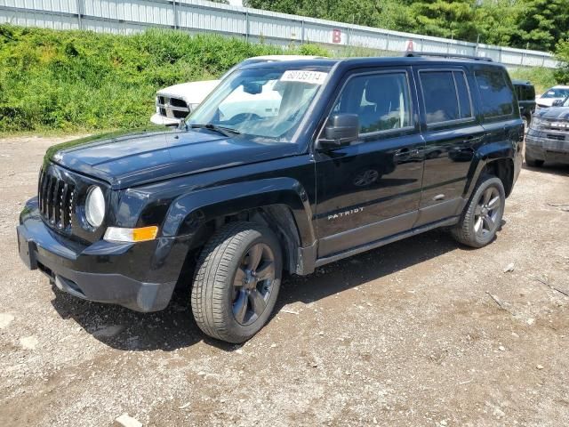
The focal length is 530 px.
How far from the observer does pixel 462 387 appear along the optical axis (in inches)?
129

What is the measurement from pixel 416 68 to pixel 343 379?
9.12ft

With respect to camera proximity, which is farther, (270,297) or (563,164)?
(563,164)

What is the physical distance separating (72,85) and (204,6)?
8.44 meters

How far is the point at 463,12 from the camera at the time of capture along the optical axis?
38750mm

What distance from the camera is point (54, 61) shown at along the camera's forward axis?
1501 cm

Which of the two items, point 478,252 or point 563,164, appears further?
point 563,164

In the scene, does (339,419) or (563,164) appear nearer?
(339,419)

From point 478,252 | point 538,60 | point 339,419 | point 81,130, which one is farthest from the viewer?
point 538,60

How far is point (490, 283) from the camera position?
491 centimetres

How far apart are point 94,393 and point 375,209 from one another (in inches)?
97.4

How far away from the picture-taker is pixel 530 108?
47.4 ft

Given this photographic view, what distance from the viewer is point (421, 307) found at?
436 centimetres

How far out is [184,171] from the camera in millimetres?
3240

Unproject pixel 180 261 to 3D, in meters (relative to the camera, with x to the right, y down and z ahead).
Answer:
(-0.64, 0.29, 3.22)

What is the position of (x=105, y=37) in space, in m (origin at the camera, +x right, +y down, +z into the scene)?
(-5.82, -5.71, 17.19)

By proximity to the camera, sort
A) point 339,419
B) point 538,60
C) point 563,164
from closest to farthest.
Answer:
1. point 339,419
2. point 563,164
3. point 538,60

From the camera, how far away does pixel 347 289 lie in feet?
15.1

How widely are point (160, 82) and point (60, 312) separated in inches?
532

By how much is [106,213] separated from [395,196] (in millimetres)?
2393

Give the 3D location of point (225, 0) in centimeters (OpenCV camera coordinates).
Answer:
(-646, -2326, 5775)

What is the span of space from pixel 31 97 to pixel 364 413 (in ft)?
40.8

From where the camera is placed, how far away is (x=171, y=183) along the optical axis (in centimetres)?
315
